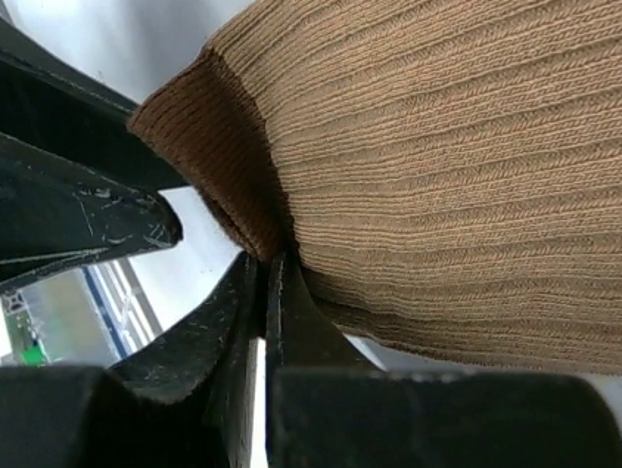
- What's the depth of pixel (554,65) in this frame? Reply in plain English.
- Depth: 7.5 cm.
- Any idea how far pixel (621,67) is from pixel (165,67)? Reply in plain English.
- Best guess: 14.5 cm.
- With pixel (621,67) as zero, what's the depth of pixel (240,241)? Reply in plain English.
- It's 7.1 cm farther away.
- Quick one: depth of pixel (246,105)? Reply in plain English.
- Pixel (246,105) sits about 13.4 cm away.
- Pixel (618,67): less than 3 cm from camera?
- No
